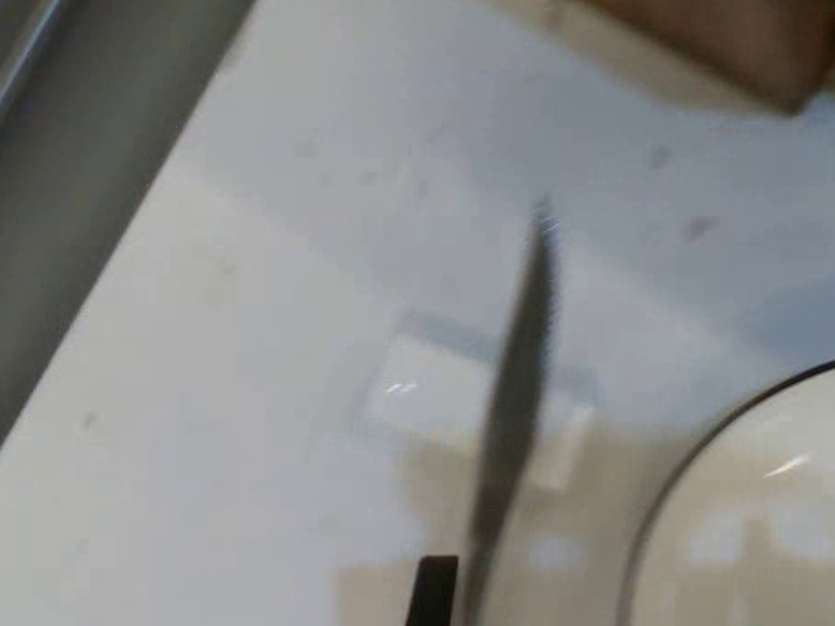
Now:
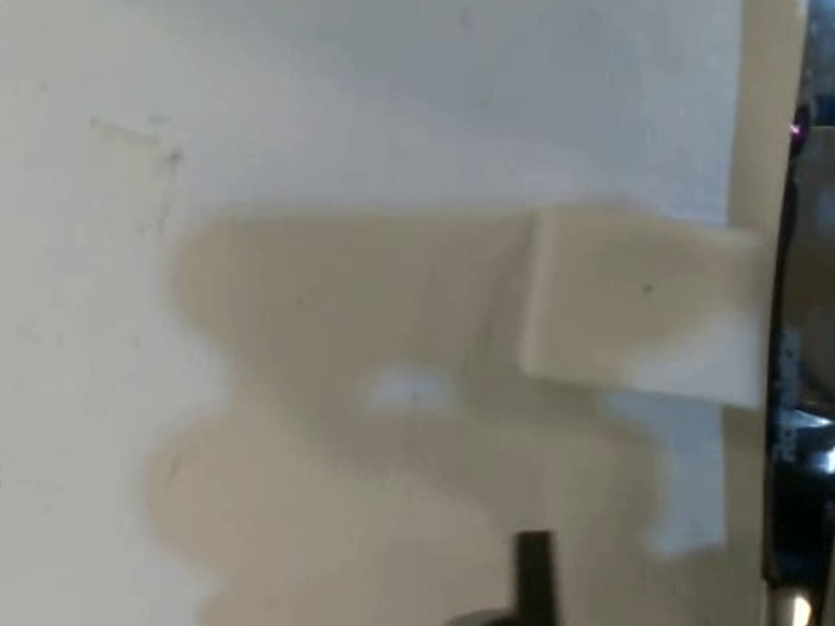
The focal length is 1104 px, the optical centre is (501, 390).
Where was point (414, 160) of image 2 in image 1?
[341, 304]
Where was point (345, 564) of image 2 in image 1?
[247, 515]
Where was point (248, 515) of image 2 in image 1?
[205, 475]
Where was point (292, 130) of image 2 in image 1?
[285, 276]
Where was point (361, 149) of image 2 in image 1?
[317, 293]
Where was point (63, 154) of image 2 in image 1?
[170, 264]
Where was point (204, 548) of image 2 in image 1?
[177, 488]
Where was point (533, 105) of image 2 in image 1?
[408, 289]
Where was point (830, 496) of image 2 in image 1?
[493, 523]
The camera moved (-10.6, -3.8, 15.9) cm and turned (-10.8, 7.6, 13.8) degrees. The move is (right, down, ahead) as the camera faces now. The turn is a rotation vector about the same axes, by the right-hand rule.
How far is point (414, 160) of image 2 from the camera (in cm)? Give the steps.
In image 1: (341, 304)
Lens distortion: small
With the camera's turn undone = (341, 304) rotated by (10.8, -7.6, -13.8) degrees = (138, 147)
Shift in x = 138 - 414 = -276 px
Pixels from centre = 138 - 501 = -363 px
Depth = (focal length * move right - pixels from centre * move ahead) / shift = (1104 * (-10.6) - (-363) * 15.9) / (-276) = (-11702.4 - (-5771.7)) / (-276) = -5930.7 / (-276) = 21.5 cm
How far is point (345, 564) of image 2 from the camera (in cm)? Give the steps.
In image 1: (247, 515)
Lens distortion: small
With the camera's turn undone = (247, 515) rotated by (10.8, -7.6, -13.8) degrees = (105, 385)
Shift in x = 105 - 345 = -240 px
Pixels from centre = 105 - 501 = -396 px
Depth = (focal length * move right - pixels from centre * move ahead) / shift = (1104 * (-10.6) - (-396) * 15.9) / (-240) = (-11702.4 - (-6296.4)) / (-240) = -5406 / (-240) = 22.5 cm
